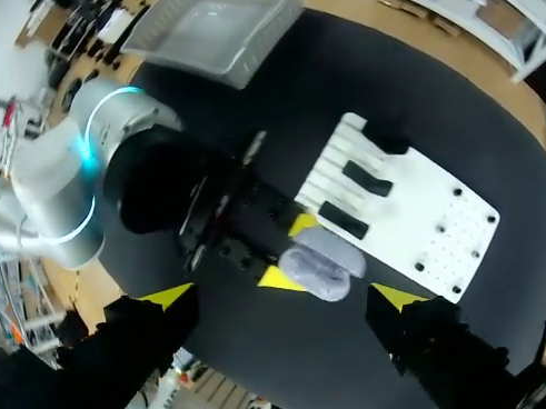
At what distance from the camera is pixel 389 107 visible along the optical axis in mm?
293

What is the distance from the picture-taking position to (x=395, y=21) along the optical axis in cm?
98.5

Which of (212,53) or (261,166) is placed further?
(212,53)

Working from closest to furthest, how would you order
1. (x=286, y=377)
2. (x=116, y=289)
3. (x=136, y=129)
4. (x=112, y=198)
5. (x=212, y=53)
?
(x=112, y=198) < (x=136, y=129) < (x=286, y=377) < (x=212, y=53) < (x=116, y=289)

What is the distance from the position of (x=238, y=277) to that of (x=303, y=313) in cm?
11.0

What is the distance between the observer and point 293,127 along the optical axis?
0.329m

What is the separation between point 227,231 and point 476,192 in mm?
346

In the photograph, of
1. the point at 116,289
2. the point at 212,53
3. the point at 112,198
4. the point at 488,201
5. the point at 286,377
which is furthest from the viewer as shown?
the point at 116,289

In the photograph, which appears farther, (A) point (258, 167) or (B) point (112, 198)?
(A) point (258, 167)

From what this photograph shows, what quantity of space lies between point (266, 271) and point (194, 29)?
52.6 centimetres

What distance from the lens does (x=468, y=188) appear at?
25.6 centimetres

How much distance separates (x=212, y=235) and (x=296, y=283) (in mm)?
76

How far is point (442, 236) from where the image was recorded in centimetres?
26.2

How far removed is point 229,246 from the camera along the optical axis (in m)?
0.180

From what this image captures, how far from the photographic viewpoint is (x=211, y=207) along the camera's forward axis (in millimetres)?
175

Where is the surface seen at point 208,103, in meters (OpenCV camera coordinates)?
(-0.113, -0.172, 0.368)

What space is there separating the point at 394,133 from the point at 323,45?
194 mm

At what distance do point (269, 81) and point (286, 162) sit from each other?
14.1cm

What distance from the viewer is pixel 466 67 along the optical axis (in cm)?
86.4

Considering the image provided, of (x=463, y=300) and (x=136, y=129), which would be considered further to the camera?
(x=463, y=300)

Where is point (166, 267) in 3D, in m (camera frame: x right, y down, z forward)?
(-0.188, 0.109, 0.373)

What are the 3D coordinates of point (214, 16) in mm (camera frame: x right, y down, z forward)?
(-141, -418, 387)

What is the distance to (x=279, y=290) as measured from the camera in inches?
12.76
